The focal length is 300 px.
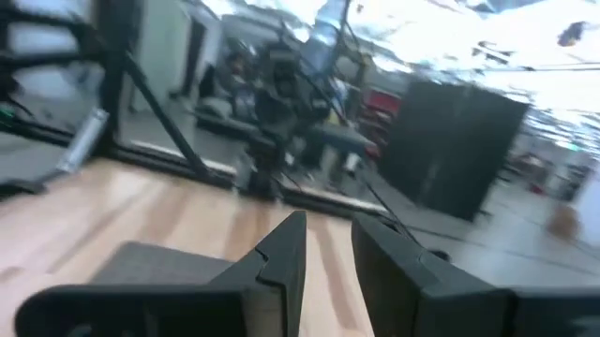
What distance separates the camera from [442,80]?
162.33 inches

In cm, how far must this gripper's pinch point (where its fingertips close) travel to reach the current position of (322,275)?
43.4

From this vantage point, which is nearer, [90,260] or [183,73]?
[90,260]

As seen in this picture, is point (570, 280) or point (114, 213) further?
point (570, 280)

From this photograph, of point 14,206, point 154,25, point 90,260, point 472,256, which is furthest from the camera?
point 154,25

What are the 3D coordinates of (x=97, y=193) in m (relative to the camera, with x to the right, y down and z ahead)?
(-0.367, 0.040, 0.541)

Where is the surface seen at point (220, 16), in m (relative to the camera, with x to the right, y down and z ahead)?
(-1.017, -1.946, 3.801)

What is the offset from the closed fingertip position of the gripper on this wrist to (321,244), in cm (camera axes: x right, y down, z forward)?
(2.9, 13.1, 50.4)

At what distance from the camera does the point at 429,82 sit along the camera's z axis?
160.84 inches

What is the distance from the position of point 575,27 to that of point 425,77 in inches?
80.79

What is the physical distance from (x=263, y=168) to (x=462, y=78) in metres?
4.490

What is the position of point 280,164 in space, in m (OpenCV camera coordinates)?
(-0.049, -0.016, 0.725)

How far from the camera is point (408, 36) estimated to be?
416.0cm

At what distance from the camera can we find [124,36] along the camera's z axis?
0.633 meters

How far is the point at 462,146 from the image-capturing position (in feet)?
12.576

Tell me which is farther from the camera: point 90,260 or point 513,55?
point 513,55

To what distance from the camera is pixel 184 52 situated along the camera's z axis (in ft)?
13.347

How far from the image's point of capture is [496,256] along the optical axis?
11.204 feet

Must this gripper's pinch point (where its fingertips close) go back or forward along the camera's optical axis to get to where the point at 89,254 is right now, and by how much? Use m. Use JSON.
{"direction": "forward", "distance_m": 0.286}

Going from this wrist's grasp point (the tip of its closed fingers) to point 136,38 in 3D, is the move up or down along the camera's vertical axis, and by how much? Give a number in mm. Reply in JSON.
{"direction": "up", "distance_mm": 308}

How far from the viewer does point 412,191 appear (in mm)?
4240

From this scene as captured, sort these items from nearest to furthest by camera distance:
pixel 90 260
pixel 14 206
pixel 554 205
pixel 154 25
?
pixel 90 260, pixel 14 206, pixel 154 25, pixel 554 205

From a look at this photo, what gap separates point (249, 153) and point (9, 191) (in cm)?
42.4

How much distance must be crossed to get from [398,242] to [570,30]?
5725 millimetres

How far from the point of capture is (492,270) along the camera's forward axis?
3.046 m

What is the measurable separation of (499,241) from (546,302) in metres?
4.664

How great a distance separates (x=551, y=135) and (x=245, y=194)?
216.20 inches
